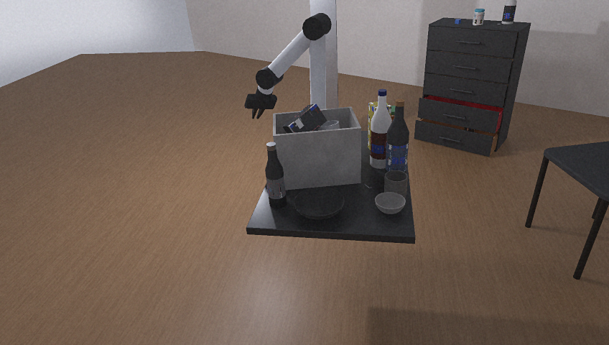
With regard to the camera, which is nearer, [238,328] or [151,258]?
[238,328]

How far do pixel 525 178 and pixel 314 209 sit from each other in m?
1.841

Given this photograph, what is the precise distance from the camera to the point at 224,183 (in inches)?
108.31

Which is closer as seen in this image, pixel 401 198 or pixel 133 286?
pixel 401 198

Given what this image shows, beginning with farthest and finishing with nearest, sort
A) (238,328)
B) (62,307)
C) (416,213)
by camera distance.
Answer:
(416,213), (62,307), (238,328)

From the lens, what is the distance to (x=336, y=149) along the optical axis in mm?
1396

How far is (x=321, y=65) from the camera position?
5.026 feet

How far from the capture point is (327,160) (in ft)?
4.647

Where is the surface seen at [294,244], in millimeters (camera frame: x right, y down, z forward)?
(-56, 388, 2162)

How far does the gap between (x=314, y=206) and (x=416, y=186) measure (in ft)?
4.552

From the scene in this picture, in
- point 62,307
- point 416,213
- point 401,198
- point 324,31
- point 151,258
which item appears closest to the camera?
point 401,198

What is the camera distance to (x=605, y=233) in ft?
6.817

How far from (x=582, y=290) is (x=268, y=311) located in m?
1.385

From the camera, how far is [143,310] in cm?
184.0

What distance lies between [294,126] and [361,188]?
0.325 meters

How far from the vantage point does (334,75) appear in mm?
2830

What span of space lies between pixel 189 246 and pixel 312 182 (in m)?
1.062

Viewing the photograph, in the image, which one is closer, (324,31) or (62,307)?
(324,31)

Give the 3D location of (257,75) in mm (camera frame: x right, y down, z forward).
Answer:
(-185, -380, 1586)

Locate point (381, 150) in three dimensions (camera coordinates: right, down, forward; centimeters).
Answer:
(29.0, -8.2, 151.4)

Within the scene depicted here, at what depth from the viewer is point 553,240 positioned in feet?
6.762

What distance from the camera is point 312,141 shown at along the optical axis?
1374mm

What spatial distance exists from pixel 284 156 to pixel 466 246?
120.5cm
